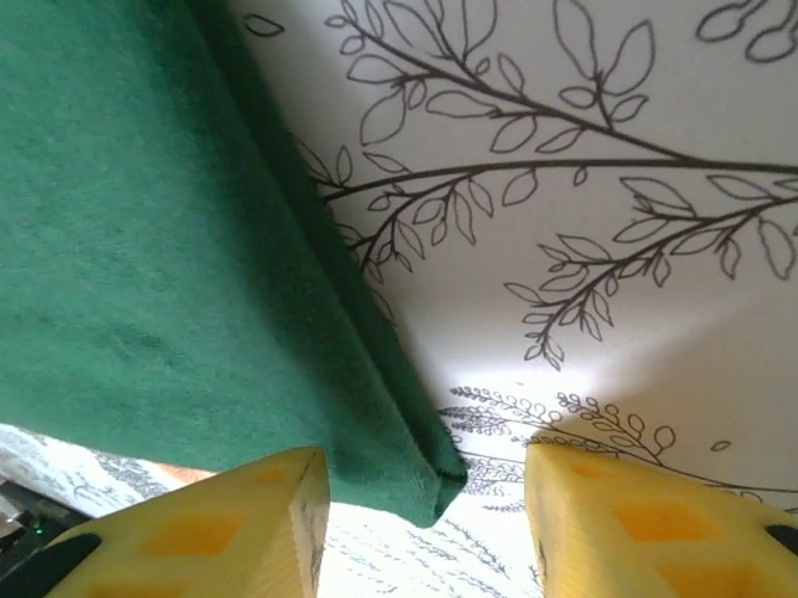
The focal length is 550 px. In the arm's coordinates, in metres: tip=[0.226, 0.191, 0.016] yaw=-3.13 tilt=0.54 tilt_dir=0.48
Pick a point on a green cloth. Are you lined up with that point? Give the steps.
Green cloth: pixel (172, 309)
Going straight down, the gripper lands at: (443, 442)
Gap right in the image ≈ -0.050 m
Gap up in the image ≈ 0.019 m
Image right, in the arm's axes = (cos(yaw), sin(yaw)) = (cos(-3.13), sin(-3.13)) = (-1.000, -0.012)
Image up, in the arm's axes = (-sin(yaw), cos(yaw)) = (0.012, -1.000)
Move = gap right × image right + gap up × image up = -0.050 × (-1.000, -0.012) + 0.019 × (0.012, -1.000) = (0.050, -0.018) m
New position = tip + move = (0.226, 0.191) + (0.050, -0.018) = (0.276, 0.173) m
Length of the move = √(0.050² + (-0.018)²) = 0.053 m
Lined up (within 0.02 m)? 0.053 ≥ 0.02, so no
